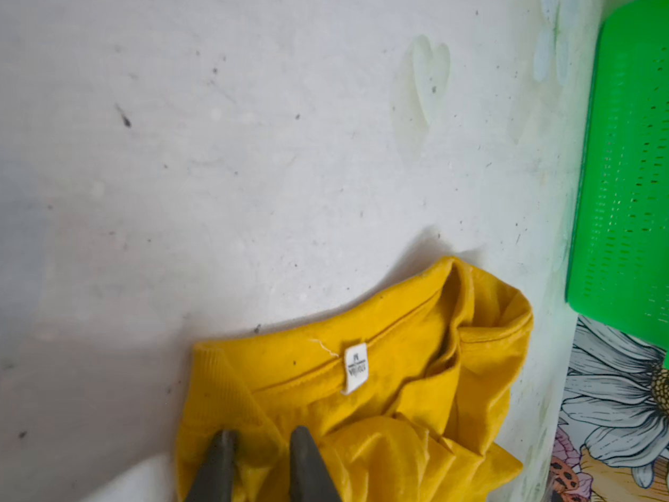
The distance from the camera to point (364, 7) is 4.9in.
The distance from the camera to point (142, 7) is 2.7in.
The distance from the camera to point (145, 1) is 2.7in.
The distance from the camera to point (520, 230) is 12.1in.
The distance from the camera to point (443, 69) is 6.8in.
The distance from the camera to point (238, 424) is 3.6in.
